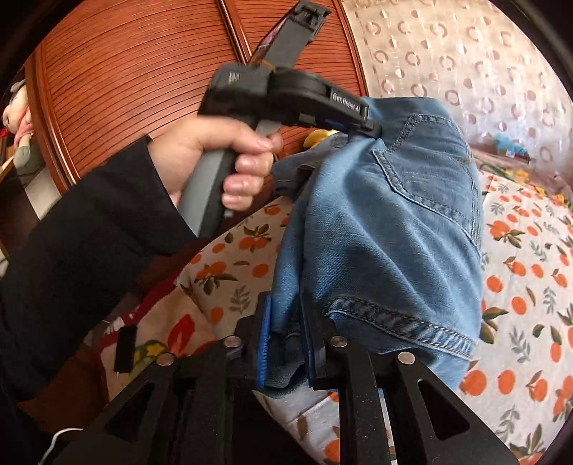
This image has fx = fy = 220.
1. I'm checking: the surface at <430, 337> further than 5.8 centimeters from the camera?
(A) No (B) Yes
(B)
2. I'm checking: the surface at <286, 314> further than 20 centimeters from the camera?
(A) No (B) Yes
(A)
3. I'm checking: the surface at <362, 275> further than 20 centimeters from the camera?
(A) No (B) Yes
(A)
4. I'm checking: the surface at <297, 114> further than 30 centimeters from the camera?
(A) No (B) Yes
(A)
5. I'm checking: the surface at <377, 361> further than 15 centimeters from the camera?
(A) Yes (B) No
(B)
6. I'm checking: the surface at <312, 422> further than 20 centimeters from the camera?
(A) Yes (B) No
(B)
